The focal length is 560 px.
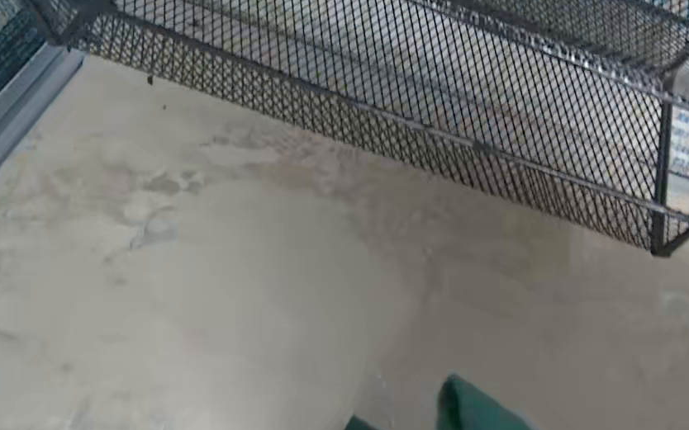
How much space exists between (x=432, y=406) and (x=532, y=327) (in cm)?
7.3

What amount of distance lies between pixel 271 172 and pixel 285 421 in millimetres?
138

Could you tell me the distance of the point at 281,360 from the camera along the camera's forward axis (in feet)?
1.05

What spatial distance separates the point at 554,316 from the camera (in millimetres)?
329

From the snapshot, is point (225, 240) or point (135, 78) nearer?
point (225, 240)

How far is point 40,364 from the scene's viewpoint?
0.32 metres

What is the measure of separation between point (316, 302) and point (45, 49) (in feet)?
0.92

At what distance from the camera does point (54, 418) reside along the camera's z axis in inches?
12.28

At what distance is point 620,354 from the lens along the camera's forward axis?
0.32 meters

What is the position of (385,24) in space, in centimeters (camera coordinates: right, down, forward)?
(2.9, -12.5, 37.8)

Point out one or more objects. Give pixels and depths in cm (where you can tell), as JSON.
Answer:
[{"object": "black mesh rack", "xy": [393, 28]}, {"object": "table", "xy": [93, 310], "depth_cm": 33.3}]

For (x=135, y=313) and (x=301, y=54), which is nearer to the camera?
(x=135, y=313)

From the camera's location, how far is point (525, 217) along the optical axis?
358 mm

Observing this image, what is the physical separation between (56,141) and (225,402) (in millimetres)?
182

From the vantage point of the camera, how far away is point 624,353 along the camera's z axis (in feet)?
1.05

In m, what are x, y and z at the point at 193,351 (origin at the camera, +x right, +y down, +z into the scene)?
(-0.073, 0.064, 0.324)

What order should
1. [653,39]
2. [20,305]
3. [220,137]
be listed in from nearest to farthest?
[653,39] → [20,305] → [220,137]

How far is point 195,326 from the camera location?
0.33 metres
